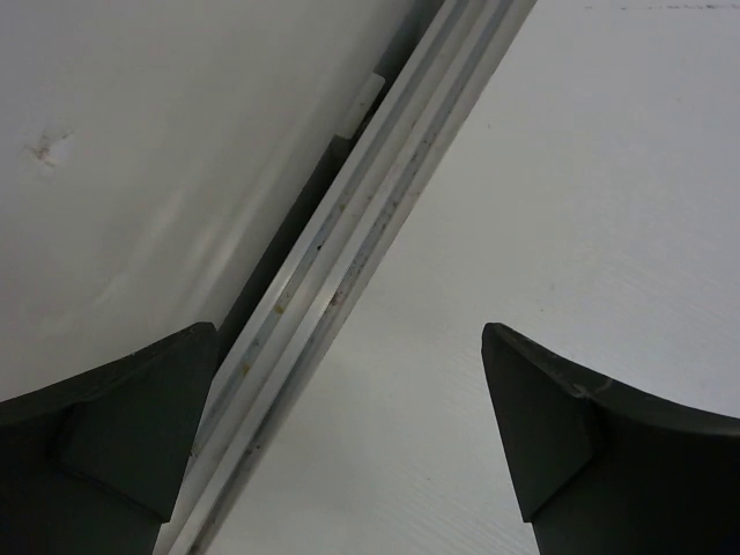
I need to know: is the spot at pixel <568, 516> nearer the camera than the point located at <346, 243> is? Yes.
Say the depth of the spot at pixel <252, 505>. 25.1 cm.
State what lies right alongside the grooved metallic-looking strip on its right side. A plain, pale flat surface is next to the strip on its right.
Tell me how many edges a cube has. 12 edges
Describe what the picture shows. Two dark gripper fingers are seen in front of pale surfaces, with a grooved, slightly dirty track running diagonally between a whitish panel and a flat white area.
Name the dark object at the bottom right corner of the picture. A gripper finger
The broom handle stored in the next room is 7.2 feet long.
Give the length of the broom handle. The broom handle is 7.2 feet long.
